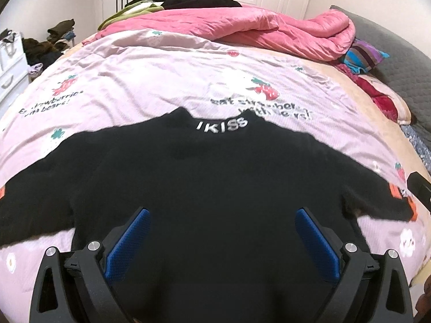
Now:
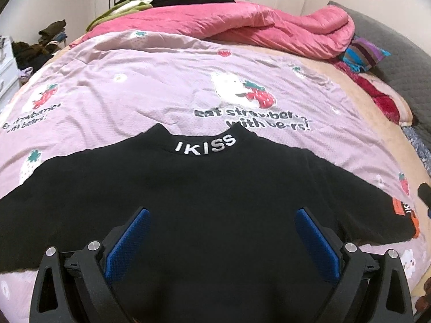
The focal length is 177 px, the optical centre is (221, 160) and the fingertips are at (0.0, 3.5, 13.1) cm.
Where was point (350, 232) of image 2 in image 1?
[351, 203]
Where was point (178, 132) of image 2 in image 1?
[198, 115]
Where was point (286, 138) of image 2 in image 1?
[290, 124]
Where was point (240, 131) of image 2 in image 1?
[251, 115]
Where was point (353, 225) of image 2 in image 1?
[354, 198]
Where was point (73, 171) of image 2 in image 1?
[101, 143]
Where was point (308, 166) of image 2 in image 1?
[310, 148]
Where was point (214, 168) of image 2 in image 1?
[230, 143]
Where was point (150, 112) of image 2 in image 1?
[172, 99]
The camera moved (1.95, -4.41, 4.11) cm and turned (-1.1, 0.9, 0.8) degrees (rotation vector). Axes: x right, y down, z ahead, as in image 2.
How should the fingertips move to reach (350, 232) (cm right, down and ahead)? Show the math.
Same point in image 1: (351, 203)
Lens distortion: too large to triangulate
Estimated depth ≈ 19.4 cm
Right of the camera ≈ 19.2 cm
Down from the camera ≈ 10.7 cm
Offset = (right, down, depth) − fingertips = (19.2, 10.7, 19.4) − (0.0, 3.5, 13.1) = (19.2, 7.2, 6.3) cm
Is that point where the fingertips would close? no
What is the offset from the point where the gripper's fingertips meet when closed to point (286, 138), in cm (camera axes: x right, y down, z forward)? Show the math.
Same point in image 1: (290, 124)
Lens distortion: too large to triangulate
Estimated depth ≈ 31.2 cm
Right of the camera ≈ 12.1 cm
Down from the camera ≈ -4.1 cm
Offset = (right, down, depth) − fingertips = (12.1, -4.1, 31.2) − (0.0, 3.5, 13.1) = (12.1, -7.6, 18.1) cm
Is that point where the fingertips would close? no
